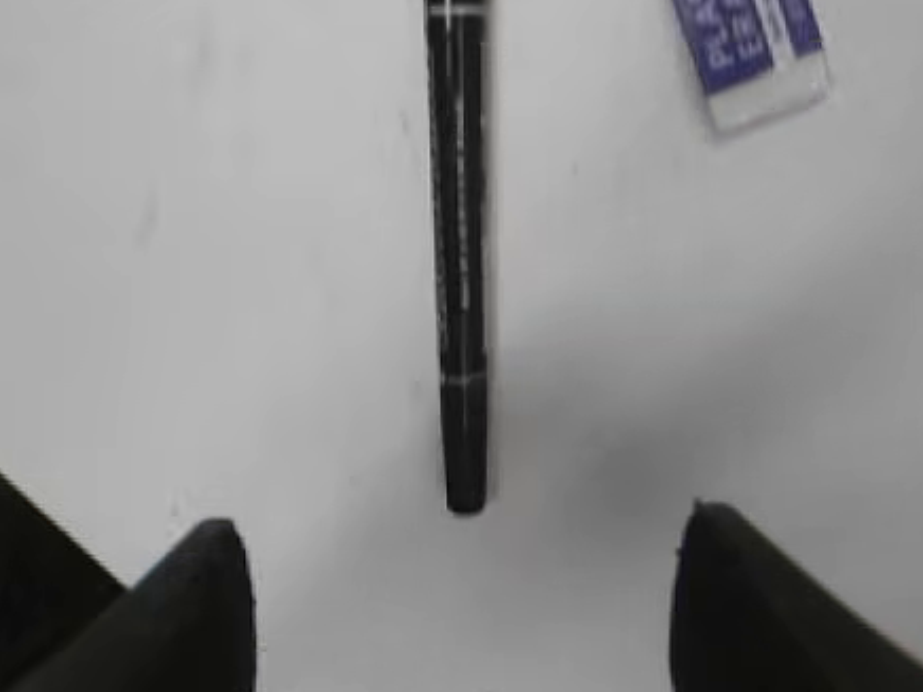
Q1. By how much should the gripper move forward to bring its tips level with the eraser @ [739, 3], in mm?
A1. 70 millimetres

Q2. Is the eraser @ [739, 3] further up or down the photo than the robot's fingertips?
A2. up

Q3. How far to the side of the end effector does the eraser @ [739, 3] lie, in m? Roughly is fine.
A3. 0.04 metres to the right

